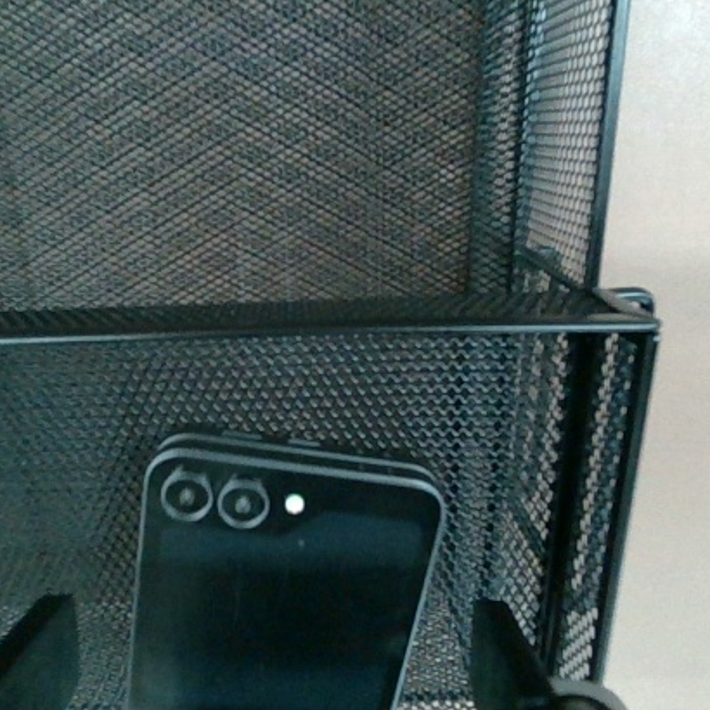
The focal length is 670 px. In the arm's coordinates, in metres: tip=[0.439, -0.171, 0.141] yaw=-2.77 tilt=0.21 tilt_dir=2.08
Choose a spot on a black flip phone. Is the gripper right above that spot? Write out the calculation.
Black flip phone: pixel (281, 600)
Spot straight below the gripper: (281, 591)
Gap right in the picture ≈ 0.000 m
Gap up in the picture ≈ -0.003 m
Picture right, in the arm's axes = (cos(yaw), sin(yaw)) = (cos(-2.77), sin(-2.77)) = (-0.932, -0.363)
Picture up, in the arm's axes = (-sin(yaw), cos(yaw)) = (0.363, -0.932)
Move = gap right · picture right + gap up · picture up = 0.000 · (-0.932, -0.363) + (-0.003) · (0.363, -0.932) = (-0.001, 0.003) m
New position = tip + move = (0.439, -0.171) + (-0.001, 0.003) = (0.438, -0.168) m
Distance to move = √((-0.001)² + 0.003²) = 0.003 m
Lined up (within 0.02 m)? 0.003 < 0.02, so yes
